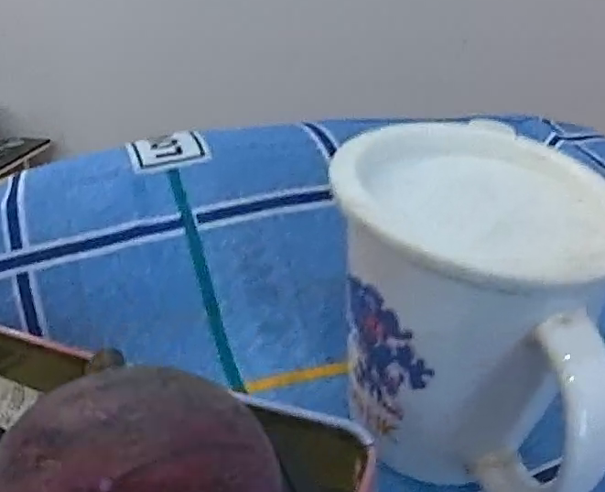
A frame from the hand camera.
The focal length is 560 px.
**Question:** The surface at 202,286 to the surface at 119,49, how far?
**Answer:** 1182 millimetres.

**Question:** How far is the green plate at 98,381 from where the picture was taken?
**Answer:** The camera can't see the green plate from here.

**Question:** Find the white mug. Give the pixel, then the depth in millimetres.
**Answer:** 468,313, 137 millimetres

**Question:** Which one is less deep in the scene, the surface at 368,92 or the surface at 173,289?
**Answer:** The surface at 173,289.

